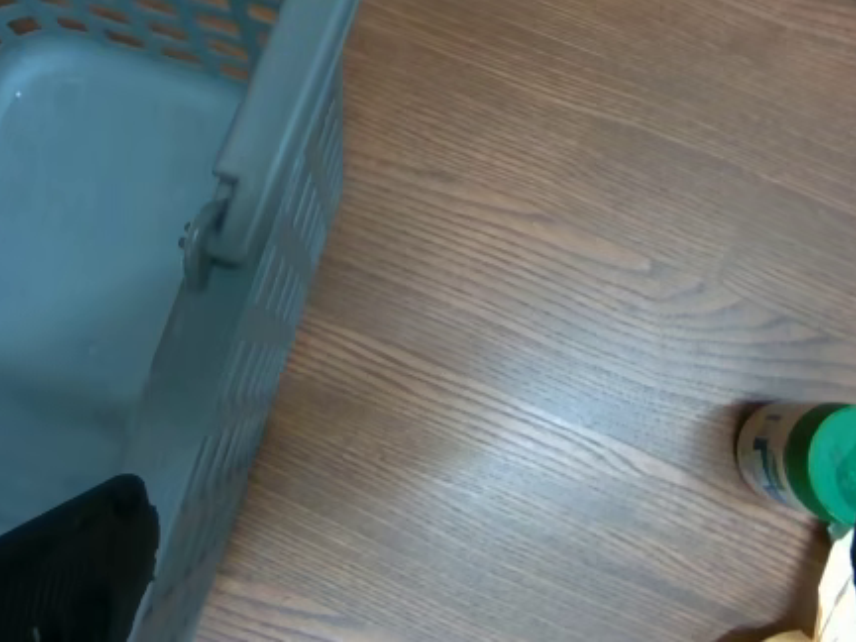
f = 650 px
which way does the green-lidded jar at pixel (x=815, y=450) need to move to get to the basket at pixel (x=88, y=163)? left or right?
left
Measured from the basket at pixel (x=88, y=163), is the green-lidded jar at pixel (x=815, y=450) up or down in the camera frame?
down
